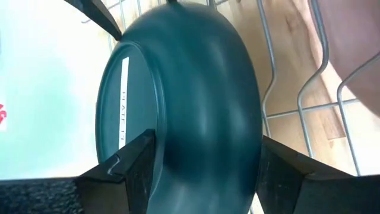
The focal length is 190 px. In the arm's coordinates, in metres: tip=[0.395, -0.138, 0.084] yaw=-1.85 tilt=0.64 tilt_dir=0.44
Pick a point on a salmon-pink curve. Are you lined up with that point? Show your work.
Salmon-pink curve: pixel (356, 60)
Going straight down, the gripper lands at: (239, 133)
Error right in the image ≈ 0.094 m
Error up in the image ≈ 0.059 m
Image right, in the arm's axes = (cos(yaw), sin(yaw)) = (cos(-1.85), sin(-1.85)) = (-0.276, -0.961)
Image up, in the arm's axes = (-sin(yaw), cos(yaw)) = (0.961, -0.276)
Move = error right × image right + error up × image up = 0.094 × (-0.276, -0.961) + 0.059 × (0.961, -0.276) = (0.031, -0.107) m
Goal = tip + move = (0.395, -0.138) + (0.031, -0.107) = (0.426, -0.245) m
Length of the move = √(0.031² + (-0.107)²) = 0.111 m
Lined up (within 0.02 m)? 0.111 ≥ 0.02, so no
